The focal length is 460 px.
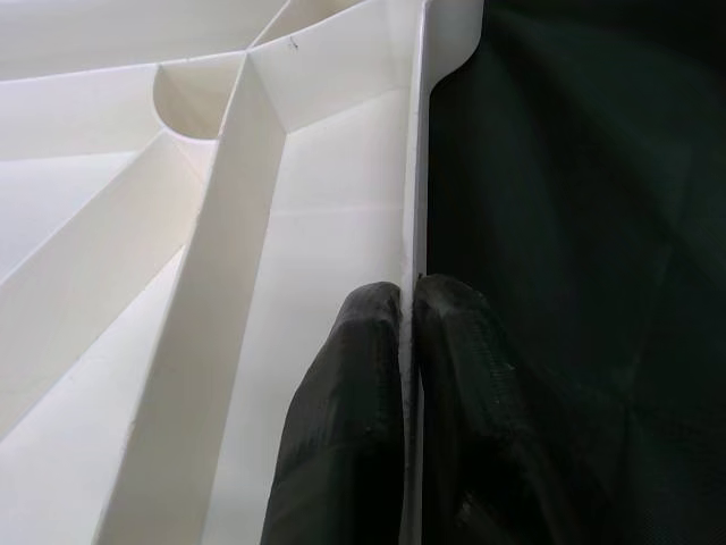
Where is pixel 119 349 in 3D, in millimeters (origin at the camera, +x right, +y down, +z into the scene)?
(-79, 24, 146)

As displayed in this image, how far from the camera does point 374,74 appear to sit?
0.17m

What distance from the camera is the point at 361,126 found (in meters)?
0.17

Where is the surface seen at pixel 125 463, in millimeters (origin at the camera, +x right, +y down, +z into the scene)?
(-47, 37, 88)

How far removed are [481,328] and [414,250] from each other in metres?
0.03

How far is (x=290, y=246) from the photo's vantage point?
0.15m

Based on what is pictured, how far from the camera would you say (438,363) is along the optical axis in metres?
0.07

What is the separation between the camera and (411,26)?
157 mm

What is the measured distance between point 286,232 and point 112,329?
0.07 meters

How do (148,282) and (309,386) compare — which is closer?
(309,386)

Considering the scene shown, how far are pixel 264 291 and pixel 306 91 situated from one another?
8.0cm

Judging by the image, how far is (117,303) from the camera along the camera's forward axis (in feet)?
0.49

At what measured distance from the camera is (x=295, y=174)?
17.0cm

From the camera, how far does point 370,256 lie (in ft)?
0.46

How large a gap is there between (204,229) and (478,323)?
0.09 m

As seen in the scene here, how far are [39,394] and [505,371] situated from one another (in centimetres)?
14.4

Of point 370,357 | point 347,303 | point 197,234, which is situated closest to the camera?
point 370,357

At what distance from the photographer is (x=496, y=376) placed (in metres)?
0.06

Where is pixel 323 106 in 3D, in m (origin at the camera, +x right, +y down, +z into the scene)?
(-0.017, -0.064, 0.178)

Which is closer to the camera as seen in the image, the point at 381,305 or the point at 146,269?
the point at 381,305

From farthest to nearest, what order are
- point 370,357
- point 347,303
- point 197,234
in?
point 197,234, point 347,303, point 370,357

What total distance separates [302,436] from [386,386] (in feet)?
0.04

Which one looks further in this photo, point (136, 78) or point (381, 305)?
point (136, 78)
